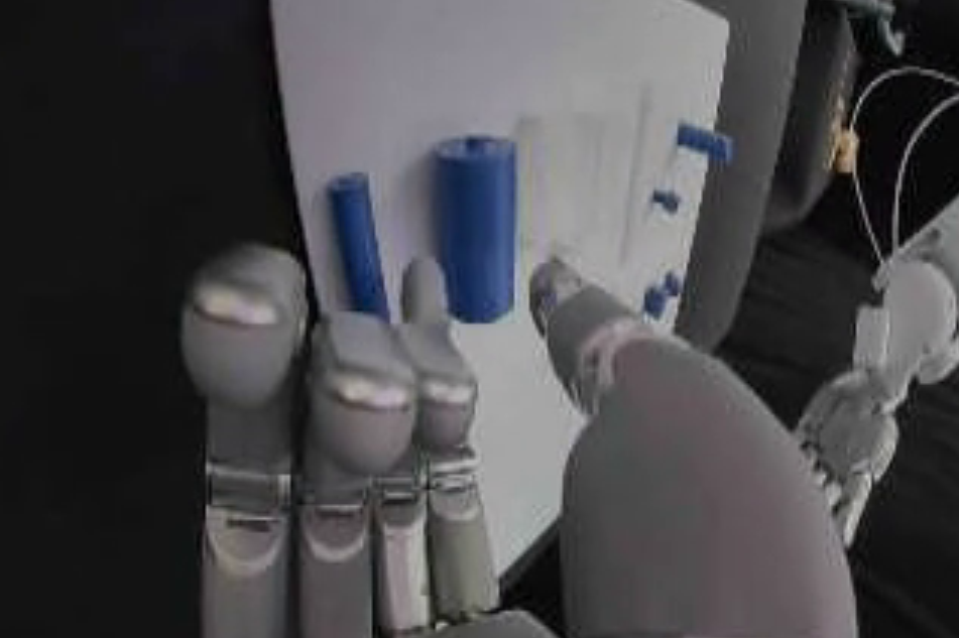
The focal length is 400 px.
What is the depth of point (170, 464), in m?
0.129
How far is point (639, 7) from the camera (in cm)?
19.8
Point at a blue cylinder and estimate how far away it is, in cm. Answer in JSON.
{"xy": [476, 179], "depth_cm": 14.2}
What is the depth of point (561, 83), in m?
0.184
